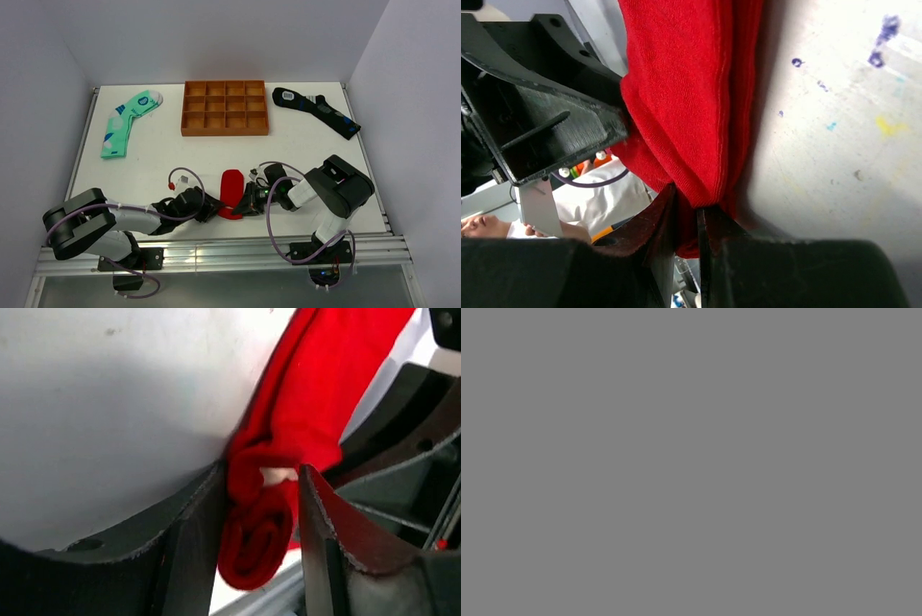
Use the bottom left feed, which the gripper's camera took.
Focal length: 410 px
Please check if the fingers are aligned to the red sock at <360, 326> within 1.9 centimetres. True or false?
False.

How far forward of the tool tip is the red sock at <360, 326>, along the tool axis?
Roughly 5.4 centimetres.

